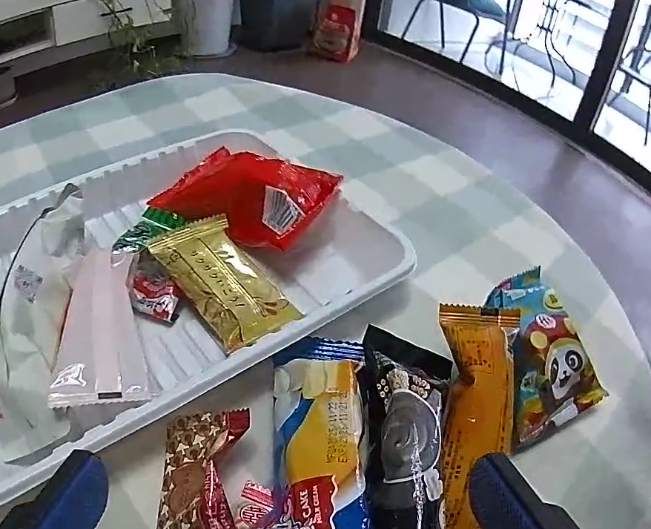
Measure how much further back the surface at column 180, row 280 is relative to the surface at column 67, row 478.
7.2 inches

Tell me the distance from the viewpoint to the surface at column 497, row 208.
16.8 inches

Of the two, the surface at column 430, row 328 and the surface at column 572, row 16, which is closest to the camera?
The surface at column 430, row 328

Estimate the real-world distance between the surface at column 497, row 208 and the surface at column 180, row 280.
12.2 inches

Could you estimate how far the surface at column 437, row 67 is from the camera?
101.4 inches

